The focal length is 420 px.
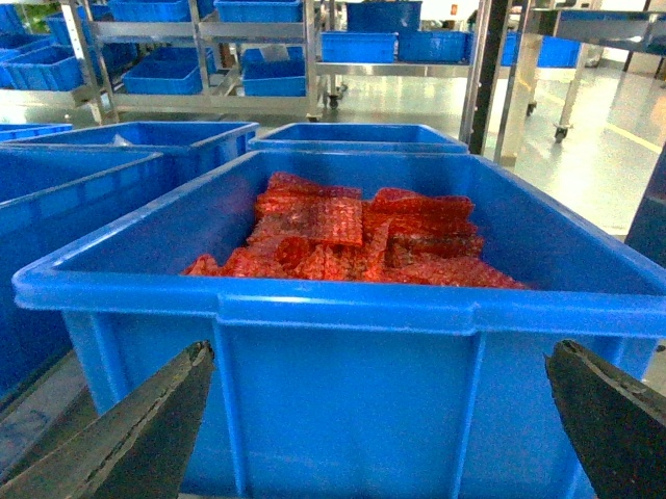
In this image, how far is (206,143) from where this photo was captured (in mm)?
734

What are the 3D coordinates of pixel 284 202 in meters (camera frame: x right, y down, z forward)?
(-0.076, -0.079, 0.584)

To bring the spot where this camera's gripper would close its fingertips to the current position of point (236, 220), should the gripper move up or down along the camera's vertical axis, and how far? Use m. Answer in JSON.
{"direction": "up", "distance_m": 0.070}

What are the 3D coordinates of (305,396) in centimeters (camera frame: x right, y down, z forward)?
(-1.8, 7.5, 22.8)

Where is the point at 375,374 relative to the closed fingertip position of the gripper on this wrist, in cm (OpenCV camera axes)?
(1.0, 3.8, 11.6)

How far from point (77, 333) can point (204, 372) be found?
17.5 centimetres

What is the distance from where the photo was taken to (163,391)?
3.10 inches

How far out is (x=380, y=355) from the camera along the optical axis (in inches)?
8.33

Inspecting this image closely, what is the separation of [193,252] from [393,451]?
257 mm

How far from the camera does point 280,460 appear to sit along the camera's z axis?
0.824 feet

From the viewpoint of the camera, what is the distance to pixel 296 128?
1026 mm

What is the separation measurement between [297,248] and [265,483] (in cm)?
24.2

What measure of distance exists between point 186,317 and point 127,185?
16.33 inches

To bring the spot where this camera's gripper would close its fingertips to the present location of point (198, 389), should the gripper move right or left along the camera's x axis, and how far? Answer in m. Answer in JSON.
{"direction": "left", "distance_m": 0.039}

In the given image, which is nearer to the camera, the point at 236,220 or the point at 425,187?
the point at 236,220

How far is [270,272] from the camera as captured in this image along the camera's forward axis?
390mm

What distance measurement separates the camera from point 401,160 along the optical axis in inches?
24.92

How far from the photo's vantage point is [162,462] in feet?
0.25

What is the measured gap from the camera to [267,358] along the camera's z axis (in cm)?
21.9

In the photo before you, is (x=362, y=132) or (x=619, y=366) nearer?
(x=619, y=366)

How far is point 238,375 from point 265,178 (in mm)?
465

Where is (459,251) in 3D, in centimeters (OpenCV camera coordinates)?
(15.4, -1.0, 53.5)

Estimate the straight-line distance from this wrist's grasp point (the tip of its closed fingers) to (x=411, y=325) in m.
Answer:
0.10

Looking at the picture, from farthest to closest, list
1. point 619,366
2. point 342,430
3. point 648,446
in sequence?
1. point 342,430
2. point 619,366
3. point 648,446

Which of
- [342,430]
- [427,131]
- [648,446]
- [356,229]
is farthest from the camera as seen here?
[427,131]

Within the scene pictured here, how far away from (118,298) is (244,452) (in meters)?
0.12
